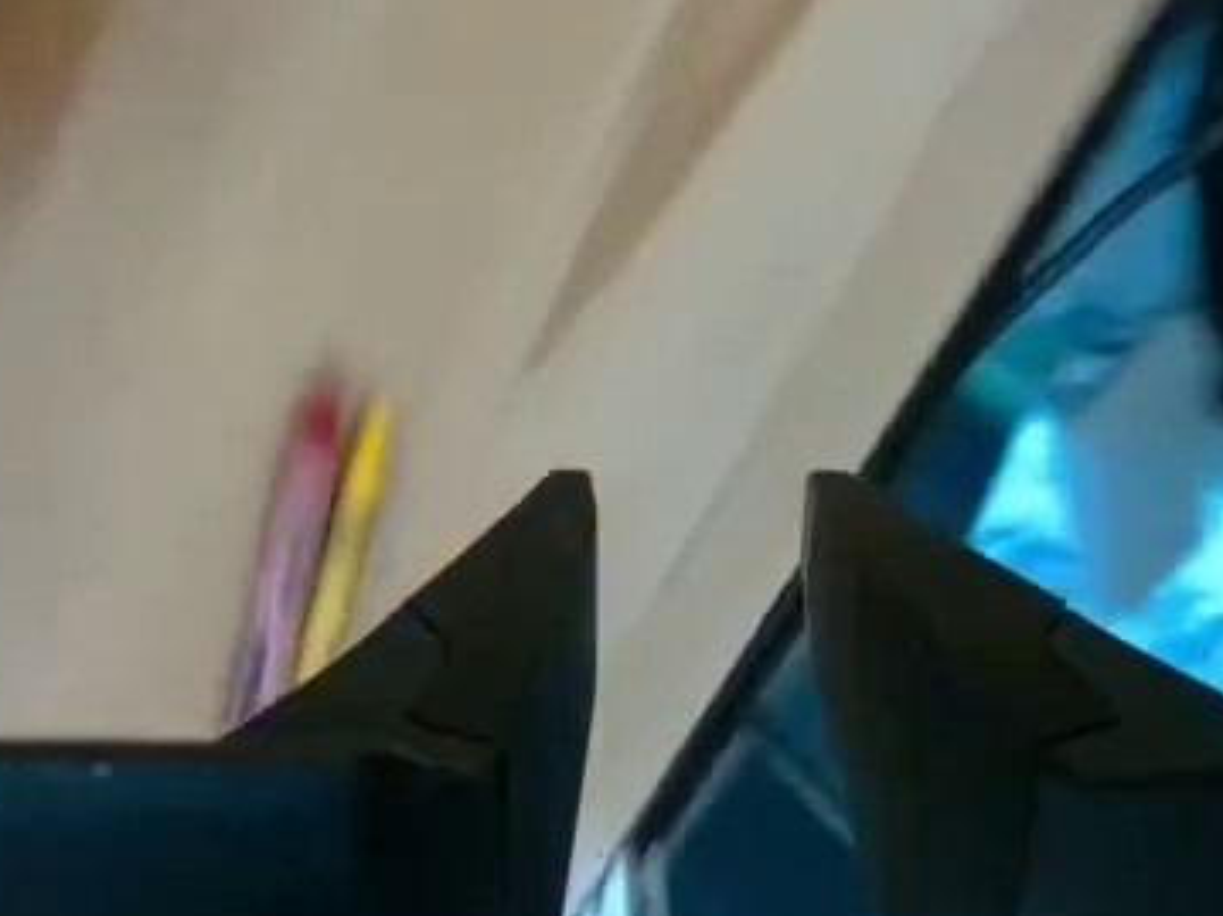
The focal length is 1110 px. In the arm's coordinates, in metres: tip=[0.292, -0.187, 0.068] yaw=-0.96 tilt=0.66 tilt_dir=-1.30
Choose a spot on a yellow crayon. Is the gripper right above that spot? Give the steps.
Yellow crayon: pixel (345, 536)
Going straight down, the gripper lands at: (361, 234)
Offset right in the picture ≈ -0.011 m
Offset up in the picture ≈ -0.054 m
Picture right, in the arm's axes = (cos(yaw), sin(yaw)) = (cos(-0.96), sin(-0.96)) = (0.574, -0.819)
Picture up, in the arm's axes = (-sin(yaw), cos(yaw)) = (0.819, 0.574)
Move = offset right × picture right + offset up × picture up = -0.011 × (0.574, -0.819) + (-0.054) × (0.819, 0.574) = (-0.051, -0.022) m
Target = tip + move = (0.292, -0.187) + (-0.051, -0.022) = (0.241, -0.209) m
Length of the move = √((-0.051)² + (-0.022)²) = 0.056 m
Lined up (within 0.02 m)? 0.056 ≥ 0.02, so no
